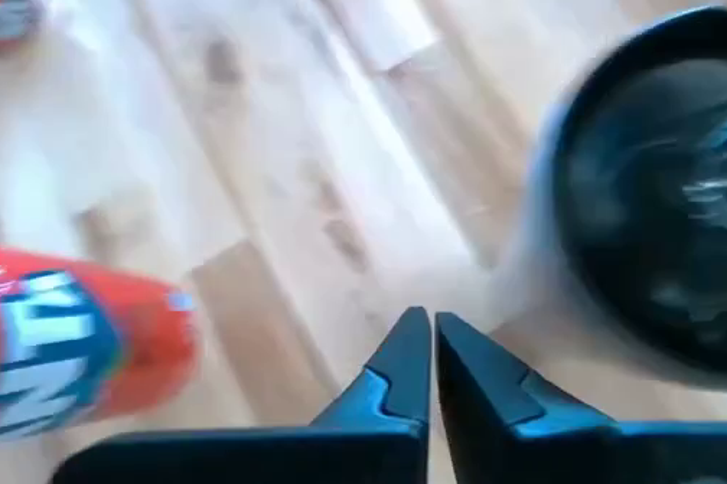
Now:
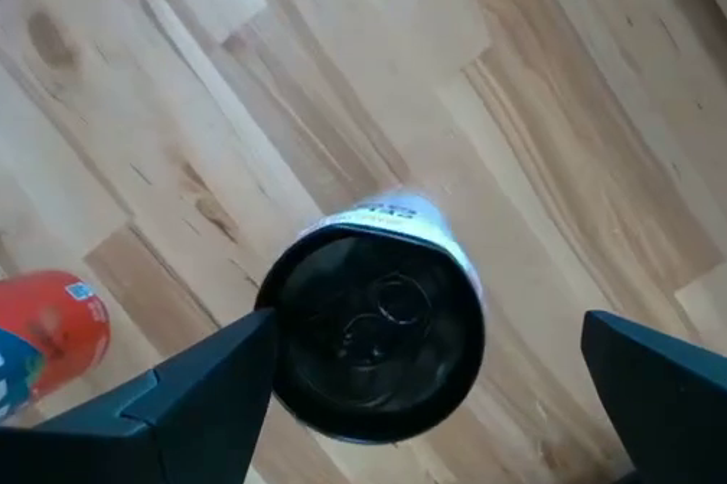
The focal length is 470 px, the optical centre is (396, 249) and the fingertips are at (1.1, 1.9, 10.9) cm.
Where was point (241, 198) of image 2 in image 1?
[378, 222]
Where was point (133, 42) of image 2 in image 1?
[297, 67]
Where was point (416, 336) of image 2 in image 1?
out of view
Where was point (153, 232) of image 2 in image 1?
[272, 252]
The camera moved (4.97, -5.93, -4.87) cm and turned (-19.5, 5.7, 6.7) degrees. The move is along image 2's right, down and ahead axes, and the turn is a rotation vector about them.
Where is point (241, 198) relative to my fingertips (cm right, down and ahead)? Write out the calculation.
In image 1: (378, 222)
Lens distortion: small
With the camera's turn undone = (378, 222) rotated by (19.5, -5.7, -6.7) degrees = (314, 56)
Shift in y = 56 − 198 = -142 px
Pixels from centre = 56 − 249 = -193 px
Depth = (focal length × move down − pixels from centre × move ahead) / shift = (470 × (-5.93) − (-193) × (-4.87)) / (-142) = (-2787.1 − 939.91) / (-142) = -3727.01 / (-142) = 26.2 cm
Right of the camera = (x − centre x) × depth / focal length = (241 − 396) × 26.2 / 470 = -8.6 cm
Down from the camera = (y − centre y) × depth / focal length = (198 − 249) × 26.2 / 470 = -2.8 cm
From the fingertips = (right, down, depth) − fingertips = (-8.6, -2.8, 26.2) − (1.1, 1.9, 10.9) = (-9.7, -4.7, 15.3) cm
Between the fingers? no
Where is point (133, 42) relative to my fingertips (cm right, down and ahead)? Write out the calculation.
In image 1: (297, 67)
Lens distortion: small
With the camera's turn undone = (297, 67) rotated by (19.5, -5.7, -6.7) degrees = (180, -144)
Shift in y = -144 − 42 = -186 px
Pixels from centre = -144 − 249 = -393 px
Depth = (focal length × move down − pixels from centre × move ahead) / shift = (470 × (-5.93) − (-393) × (-4.87)) / (-186) = (-2787.1 − 1913.91) / (-186) = -4701.01 / (-186) = 25.3 cm
Right of the camera ≈ -14.4 cm
Down from the camera ≈ -11.3 cm
From the fingertips = (right, down, depth) − fingertips = (-14.4, -11.3, 25.3) − (1.1, 1.9, 10.9) = (-15.5, -13.2, 14.4) cm
Between the fingers? no
